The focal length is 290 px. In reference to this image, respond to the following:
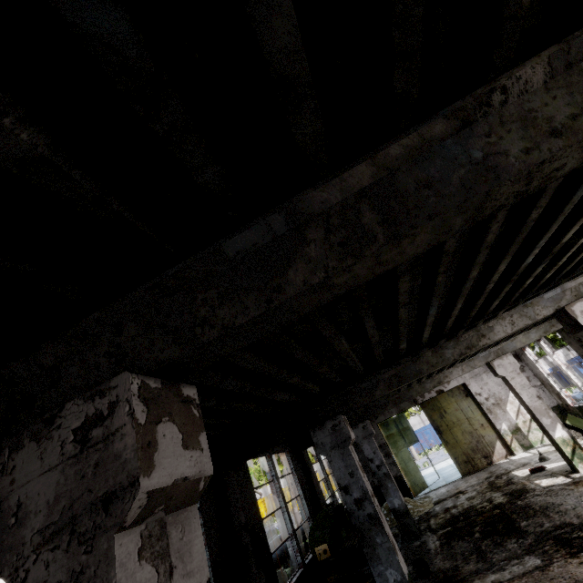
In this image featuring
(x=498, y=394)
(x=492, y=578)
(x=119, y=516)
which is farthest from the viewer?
(x=498, y=394)

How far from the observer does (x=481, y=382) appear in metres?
16.2

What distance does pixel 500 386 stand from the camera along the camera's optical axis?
626 inches

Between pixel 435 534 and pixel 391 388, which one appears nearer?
pixel 391 388

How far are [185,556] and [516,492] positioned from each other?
13234 millimetres

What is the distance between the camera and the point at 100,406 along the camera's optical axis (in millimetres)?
1427

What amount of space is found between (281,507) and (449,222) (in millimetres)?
10759

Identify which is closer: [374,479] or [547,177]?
[547,177]

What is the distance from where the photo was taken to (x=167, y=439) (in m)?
1.46

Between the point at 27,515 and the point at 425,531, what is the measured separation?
13.1m

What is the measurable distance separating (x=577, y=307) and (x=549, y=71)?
671 centimetres

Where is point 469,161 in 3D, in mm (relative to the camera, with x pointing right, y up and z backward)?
(851, 620, -1393)

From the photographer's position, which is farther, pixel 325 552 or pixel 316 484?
pixel 316 484

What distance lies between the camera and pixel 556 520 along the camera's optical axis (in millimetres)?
7211

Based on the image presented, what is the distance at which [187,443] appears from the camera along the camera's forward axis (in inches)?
62.2

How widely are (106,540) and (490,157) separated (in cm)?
234

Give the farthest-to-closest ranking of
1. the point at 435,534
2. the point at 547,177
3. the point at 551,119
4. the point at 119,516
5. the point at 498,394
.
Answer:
the point at 498,394 → the point at 435,534 → the point at 547,177 → the point at 551,119 → the point at 119,516

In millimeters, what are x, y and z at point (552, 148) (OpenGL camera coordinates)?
(1198, 654, -1338)

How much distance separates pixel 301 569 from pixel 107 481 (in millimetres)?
10275

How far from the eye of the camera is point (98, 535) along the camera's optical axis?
1.17 meters

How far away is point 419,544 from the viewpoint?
949cm

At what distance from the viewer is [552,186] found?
2.81 meters

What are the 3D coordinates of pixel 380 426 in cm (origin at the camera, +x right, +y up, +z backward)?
(528, -805, -1734)
